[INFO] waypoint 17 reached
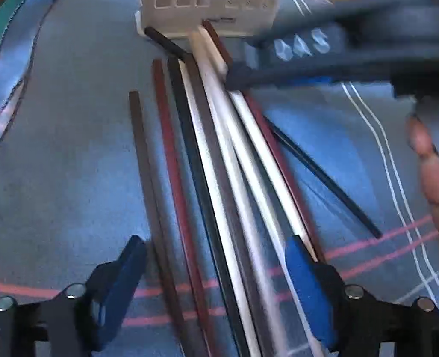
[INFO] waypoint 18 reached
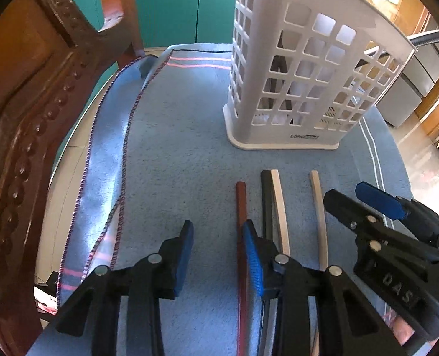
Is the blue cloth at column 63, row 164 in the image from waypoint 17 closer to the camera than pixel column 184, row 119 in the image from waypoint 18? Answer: yes
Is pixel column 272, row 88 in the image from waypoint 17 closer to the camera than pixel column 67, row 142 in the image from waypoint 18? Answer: yes
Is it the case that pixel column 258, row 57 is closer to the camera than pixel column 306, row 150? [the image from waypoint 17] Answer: yes
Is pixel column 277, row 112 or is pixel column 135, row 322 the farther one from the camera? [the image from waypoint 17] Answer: pixel column 277, row 112
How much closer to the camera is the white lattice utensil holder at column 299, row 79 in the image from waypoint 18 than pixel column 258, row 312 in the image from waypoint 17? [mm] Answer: 22 mm
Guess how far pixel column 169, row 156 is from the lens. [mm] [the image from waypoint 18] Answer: 147 mm
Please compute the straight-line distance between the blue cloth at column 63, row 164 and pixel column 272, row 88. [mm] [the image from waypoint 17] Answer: 170 mm
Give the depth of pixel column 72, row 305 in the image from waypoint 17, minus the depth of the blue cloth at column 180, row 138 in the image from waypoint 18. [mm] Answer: -95 mm
